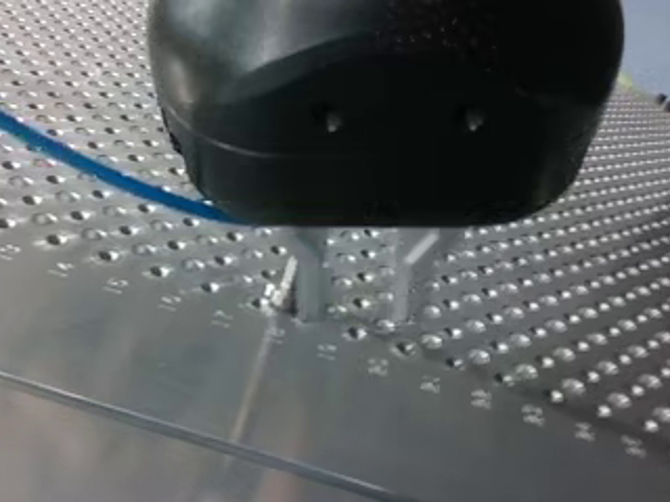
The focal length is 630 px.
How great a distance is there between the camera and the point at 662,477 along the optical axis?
0.230 metres

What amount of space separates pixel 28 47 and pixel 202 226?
20.0cm

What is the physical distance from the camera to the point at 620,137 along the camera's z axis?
60.5cm

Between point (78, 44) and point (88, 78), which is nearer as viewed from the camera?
point (88, 78)

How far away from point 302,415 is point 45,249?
0.114 m

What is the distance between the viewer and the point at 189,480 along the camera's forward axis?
0.558 ft

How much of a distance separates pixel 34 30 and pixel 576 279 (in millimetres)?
360

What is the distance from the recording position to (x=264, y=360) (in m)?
0.217

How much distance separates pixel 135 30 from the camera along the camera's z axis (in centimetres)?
46.1

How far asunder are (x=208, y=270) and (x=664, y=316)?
23.5cm

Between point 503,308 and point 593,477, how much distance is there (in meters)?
0.090

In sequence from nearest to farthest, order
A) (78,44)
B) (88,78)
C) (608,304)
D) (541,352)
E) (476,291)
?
(541,352)
(476,291)
(608,304)
(88,78)
(78,44)

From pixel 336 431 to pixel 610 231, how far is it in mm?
279

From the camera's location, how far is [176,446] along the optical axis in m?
0.178

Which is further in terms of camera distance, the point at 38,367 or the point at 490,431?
the point at 490,431

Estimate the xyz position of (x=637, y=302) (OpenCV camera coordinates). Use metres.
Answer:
(0.156, 0.027, 0.337)

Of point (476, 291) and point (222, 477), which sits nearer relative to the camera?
point (222, 477)

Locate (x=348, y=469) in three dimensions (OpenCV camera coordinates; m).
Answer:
(0.004, 0.066, 0.190)

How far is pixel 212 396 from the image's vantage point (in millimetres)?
197

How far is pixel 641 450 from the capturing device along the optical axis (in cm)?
23.9

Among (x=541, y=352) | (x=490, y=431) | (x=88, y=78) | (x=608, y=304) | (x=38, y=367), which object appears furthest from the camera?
(x=88, y=78)

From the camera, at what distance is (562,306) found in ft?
1.018

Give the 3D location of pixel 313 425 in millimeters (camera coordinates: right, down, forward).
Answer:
(-7, 55, 200)
